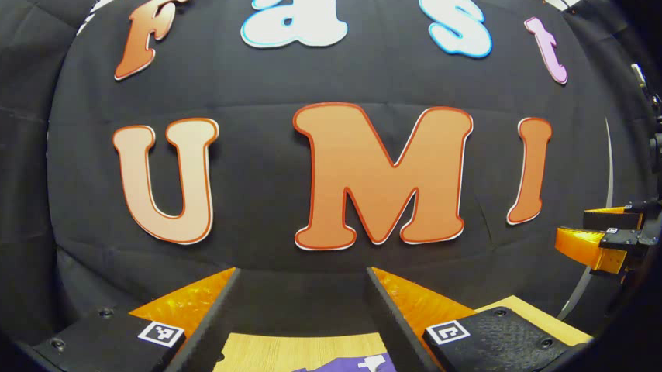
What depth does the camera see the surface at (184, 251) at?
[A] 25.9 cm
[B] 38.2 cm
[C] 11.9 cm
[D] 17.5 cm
[B] 38.2 cm
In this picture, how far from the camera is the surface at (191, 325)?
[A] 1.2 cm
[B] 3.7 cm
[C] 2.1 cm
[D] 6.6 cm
[D] 6.6 cm
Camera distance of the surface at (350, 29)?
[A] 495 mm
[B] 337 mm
[B] 337 mm
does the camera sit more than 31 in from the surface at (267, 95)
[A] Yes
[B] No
[B] No
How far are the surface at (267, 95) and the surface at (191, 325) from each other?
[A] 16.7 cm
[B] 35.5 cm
[B] 35.5 cm
